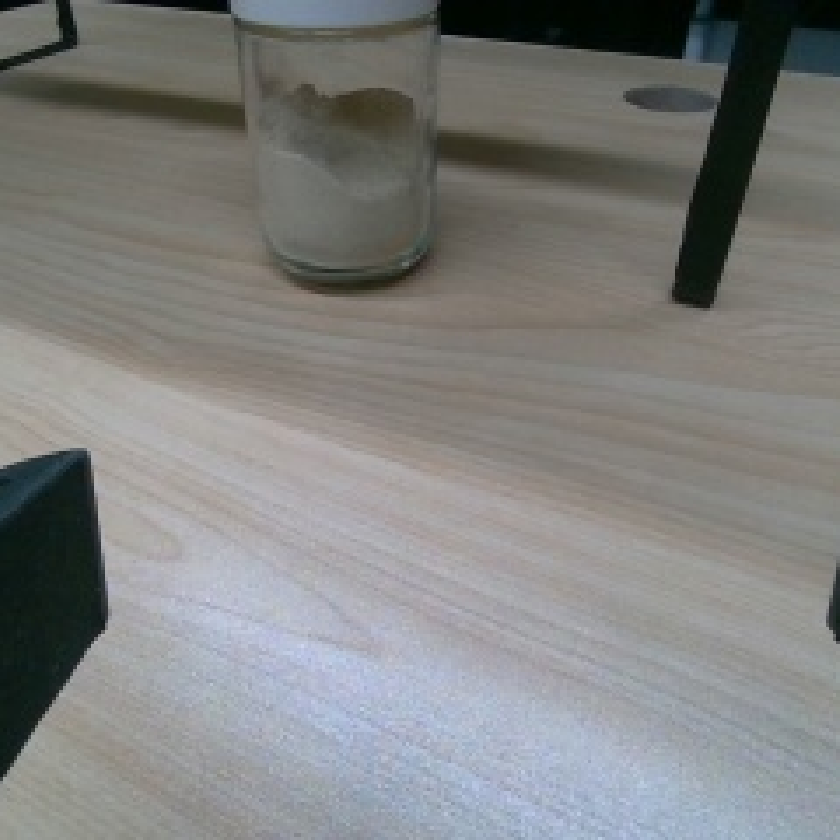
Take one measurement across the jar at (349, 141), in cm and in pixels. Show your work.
Real size ≈ 5.6 cm
Endpoints: (253, 141), (435, 141)
Apparent size = 435 - 253 = 182 px
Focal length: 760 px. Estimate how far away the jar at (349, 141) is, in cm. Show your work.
Distance = focal length × real size / apparent size = 760 × 5.6 / 182 = 23.4 cm
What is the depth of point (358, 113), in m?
0.218
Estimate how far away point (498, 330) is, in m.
0.237
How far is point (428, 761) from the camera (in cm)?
13.2
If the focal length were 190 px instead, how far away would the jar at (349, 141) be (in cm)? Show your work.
Distance = focal length × real size / apparent size = 190 × 5.6 / 182 = 5.8 cm
